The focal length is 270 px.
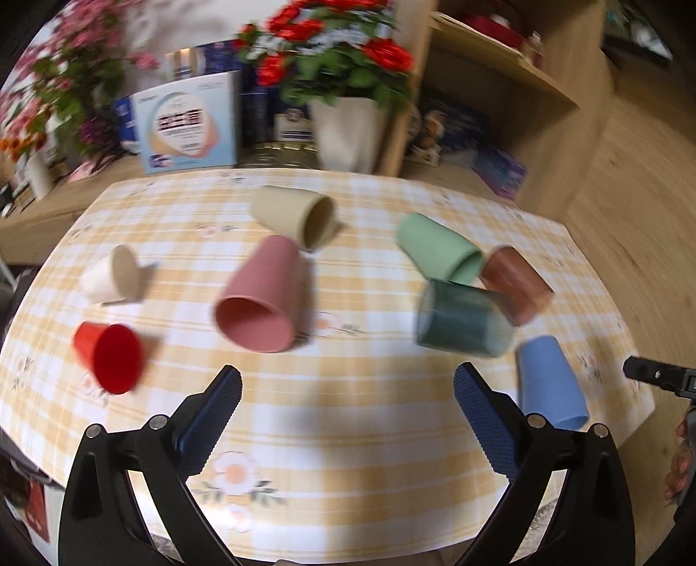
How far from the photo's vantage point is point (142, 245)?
0.30m

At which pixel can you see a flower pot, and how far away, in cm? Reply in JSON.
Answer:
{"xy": [346, 131], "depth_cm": 45.0}

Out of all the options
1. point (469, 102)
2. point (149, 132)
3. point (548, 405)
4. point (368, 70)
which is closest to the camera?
point (548, 405)

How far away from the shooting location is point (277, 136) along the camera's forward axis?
0.67m

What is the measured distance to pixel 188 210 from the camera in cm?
36.9

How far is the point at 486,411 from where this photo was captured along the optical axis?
0.254 ft

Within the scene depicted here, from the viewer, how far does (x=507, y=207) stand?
55.2cm

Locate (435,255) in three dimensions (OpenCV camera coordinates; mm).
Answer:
(100, -38, 288)

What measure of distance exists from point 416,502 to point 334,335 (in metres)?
0.17

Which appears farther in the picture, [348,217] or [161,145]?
[161,145]

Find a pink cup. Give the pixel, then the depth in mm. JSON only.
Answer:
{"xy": [259, 296], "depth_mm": 190}

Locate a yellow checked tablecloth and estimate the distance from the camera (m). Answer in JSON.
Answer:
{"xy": [348, 436], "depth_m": 0.195}

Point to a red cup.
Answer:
[109, 355]

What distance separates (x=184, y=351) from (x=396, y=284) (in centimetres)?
24.6

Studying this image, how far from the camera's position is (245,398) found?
0.20 m

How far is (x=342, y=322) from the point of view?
0.27 meters

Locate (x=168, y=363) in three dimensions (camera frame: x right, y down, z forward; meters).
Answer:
(-0.170, 0.071, 0.208)

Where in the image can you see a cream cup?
(111, 274)

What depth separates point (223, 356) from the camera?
0.738ft

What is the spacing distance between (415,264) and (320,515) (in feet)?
1.00

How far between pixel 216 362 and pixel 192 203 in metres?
0.30

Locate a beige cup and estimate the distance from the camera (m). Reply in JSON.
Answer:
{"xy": [296, 213], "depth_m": 0.287}

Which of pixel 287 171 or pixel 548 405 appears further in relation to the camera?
pixel 287 171
